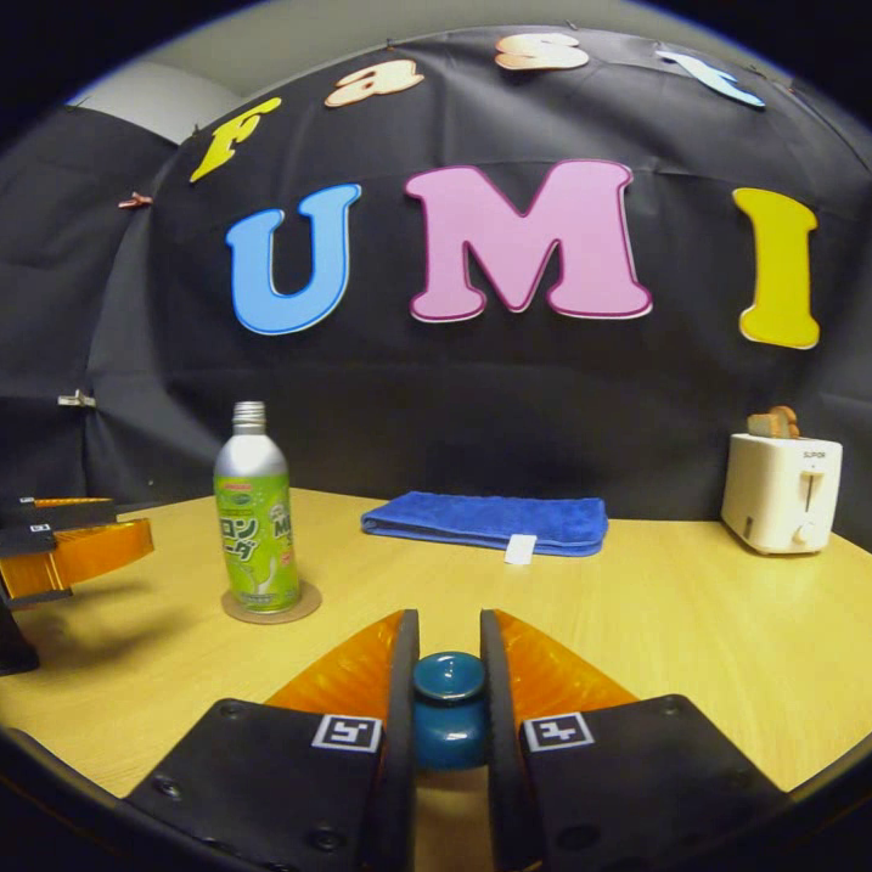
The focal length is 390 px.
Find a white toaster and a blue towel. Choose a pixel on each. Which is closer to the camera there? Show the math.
White toaster: at (782, 470), depth ≈ 35.2 cm
Blue towel: at (479, 521), depth ≈ 58.6 cm
Compare the depths: 35.2 < 58.6
Closer to the camera: white toaster
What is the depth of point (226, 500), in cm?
26.5
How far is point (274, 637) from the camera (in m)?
0.258
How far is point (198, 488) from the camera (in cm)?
81.4
